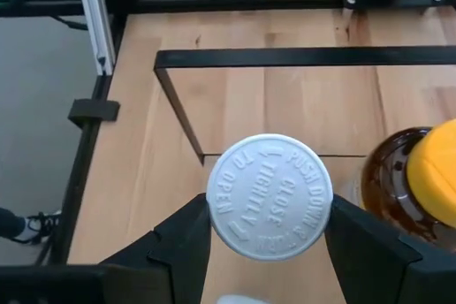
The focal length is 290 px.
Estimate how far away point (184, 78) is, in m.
0.366
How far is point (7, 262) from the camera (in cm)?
106.2
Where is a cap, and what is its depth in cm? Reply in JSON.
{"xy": [269, 184], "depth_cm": 9.9}
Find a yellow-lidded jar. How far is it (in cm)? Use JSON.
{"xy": [444, 183], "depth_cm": 11.6}
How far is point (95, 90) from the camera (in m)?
0.365
